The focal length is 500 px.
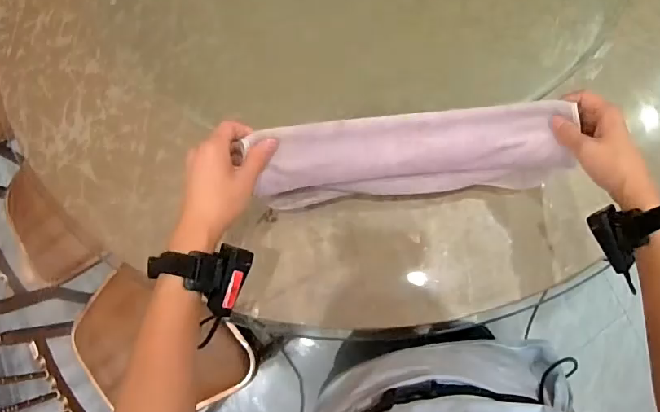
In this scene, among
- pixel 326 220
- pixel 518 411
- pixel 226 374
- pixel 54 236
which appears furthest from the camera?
pixel 54 236

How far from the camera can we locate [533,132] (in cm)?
49.7

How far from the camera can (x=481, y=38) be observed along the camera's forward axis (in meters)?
0.731

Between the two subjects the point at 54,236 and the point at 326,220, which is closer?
the point at 326,220

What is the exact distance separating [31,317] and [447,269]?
1.439 m

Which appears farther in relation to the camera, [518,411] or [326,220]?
[326,220]

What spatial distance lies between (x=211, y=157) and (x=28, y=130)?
0.533 metres

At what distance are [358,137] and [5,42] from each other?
0.789 m

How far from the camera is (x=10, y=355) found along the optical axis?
4.747ft

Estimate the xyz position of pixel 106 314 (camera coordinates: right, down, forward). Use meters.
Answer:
(-0.493, 0.248, 1.020)

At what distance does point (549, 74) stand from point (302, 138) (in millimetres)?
439

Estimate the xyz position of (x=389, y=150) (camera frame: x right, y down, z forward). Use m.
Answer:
(0.063, -0.059, 0.527)

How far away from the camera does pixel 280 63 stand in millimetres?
749

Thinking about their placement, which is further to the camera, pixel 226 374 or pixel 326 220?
pixel 226 374

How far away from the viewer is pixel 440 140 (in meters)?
0.519

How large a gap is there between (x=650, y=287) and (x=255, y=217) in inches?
20.41

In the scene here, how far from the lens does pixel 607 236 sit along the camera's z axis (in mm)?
476

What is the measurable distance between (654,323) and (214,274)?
1.371 ft

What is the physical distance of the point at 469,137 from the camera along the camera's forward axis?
514mm

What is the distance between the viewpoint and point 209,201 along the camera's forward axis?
451 millimetres

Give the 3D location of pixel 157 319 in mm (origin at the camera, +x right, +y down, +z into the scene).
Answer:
(-145, 98, 402)

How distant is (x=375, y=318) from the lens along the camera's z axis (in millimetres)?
687

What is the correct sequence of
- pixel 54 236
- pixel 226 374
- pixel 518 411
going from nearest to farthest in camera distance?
pixel 518 411 < pixel 226 374 < pixel 54 236
